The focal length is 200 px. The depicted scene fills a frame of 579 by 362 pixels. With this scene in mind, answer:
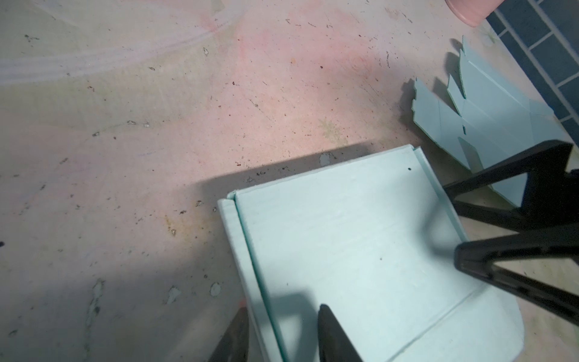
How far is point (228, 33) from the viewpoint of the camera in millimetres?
195

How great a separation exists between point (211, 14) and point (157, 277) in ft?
0.727

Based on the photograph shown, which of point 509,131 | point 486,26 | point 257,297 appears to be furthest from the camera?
point 486,26

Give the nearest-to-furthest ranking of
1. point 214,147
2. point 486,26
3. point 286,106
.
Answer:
1. point 214,147
2. point 286,106
3. point 486,26

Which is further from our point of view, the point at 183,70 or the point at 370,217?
the point at 183,70

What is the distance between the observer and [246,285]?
0.305 feet

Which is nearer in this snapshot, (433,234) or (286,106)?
(433,234)

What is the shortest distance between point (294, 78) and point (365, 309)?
194mm

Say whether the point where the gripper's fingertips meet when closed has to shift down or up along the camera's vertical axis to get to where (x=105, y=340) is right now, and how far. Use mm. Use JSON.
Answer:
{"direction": "down", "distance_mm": 17}

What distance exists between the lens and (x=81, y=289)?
0.352 feet

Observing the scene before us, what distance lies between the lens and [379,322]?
107 millimetres

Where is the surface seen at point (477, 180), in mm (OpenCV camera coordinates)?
(150, -12, 155)

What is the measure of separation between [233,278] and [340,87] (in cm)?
20.6

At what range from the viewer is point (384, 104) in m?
0.234

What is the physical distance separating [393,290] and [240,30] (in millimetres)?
244

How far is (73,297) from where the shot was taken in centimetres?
10.5

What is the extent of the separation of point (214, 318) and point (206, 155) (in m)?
0.102

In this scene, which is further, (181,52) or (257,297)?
(181,52)

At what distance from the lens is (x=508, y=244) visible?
0.101m

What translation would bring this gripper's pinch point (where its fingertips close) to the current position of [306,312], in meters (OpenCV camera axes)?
(0.013, 0.001, 0.003)

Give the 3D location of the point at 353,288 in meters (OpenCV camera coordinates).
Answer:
(0.038, 0.045, 0.109)

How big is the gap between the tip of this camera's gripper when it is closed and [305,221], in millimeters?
45

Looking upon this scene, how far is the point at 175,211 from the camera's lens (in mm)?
132

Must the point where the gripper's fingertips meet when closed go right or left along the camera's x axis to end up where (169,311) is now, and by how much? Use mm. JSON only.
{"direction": "left", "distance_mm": 63}

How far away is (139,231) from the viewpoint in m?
0.123

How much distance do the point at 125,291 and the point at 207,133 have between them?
10.8 centimetres

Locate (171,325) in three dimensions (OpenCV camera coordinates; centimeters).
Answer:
(-6.2, 6.7, 11.4)
